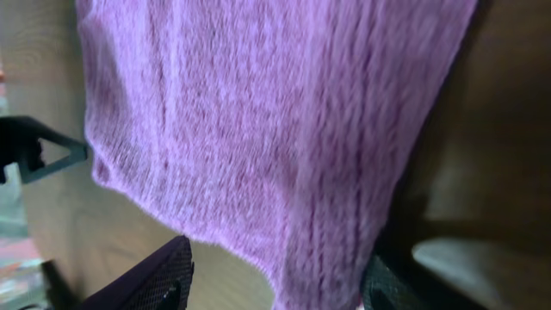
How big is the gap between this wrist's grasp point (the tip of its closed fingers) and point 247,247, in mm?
39

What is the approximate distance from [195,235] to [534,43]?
15.3cm

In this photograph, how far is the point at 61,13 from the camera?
0.921 feet

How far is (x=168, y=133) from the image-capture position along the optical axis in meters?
0.172

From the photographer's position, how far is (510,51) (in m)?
0.064

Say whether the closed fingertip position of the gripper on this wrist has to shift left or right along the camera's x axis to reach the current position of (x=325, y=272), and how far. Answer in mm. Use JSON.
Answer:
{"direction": "right", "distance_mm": 19}

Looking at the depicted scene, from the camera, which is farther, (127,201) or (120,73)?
(127,201)

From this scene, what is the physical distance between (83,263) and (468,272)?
42.9 cm

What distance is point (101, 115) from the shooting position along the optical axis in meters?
0.236

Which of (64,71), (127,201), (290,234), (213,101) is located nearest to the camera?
(290,234)

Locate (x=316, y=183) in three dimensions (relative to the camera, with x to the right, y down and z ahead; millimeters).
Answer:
(15, 10, 97)

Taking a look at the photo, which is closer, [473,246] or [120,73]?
[473,246]

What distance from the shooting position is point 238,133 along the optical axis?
12.9cm

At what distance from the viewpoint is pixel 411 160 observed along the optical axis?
0.081 m

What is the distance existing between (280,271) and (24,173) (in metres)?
0.290

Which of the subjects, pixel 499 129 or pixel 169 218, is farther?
pixel 169 218

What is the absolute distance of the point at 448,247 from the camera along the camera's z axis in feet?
0.255

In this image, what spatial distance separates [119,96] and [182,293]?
0.176 metres

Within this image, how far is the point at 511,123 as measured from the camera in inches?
2.57

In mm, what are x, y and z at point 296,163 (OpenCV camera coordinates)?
(9, 4, 107)

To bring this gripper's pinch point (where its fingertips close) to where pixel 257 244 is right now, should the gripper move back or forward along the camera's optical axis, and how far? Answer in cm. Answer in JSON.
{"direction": "forward", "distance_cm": 3.2}

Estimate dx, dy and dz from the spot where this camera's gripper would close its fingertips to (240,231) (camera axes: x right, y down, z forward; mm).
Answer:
(-15, 2, 38)

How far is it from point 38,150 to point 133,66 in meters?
0.164

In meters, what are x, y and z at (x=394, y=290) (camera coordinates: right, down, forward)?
(0.031, 0.035, 0.072)

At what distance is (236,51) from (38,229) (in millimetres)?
701

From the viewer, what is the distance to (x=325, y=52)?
0.289 feet

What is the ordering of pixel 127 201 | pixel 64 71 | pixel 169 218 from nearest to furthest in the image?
pixel 169 218, pixel 127 201, pixel 64 71
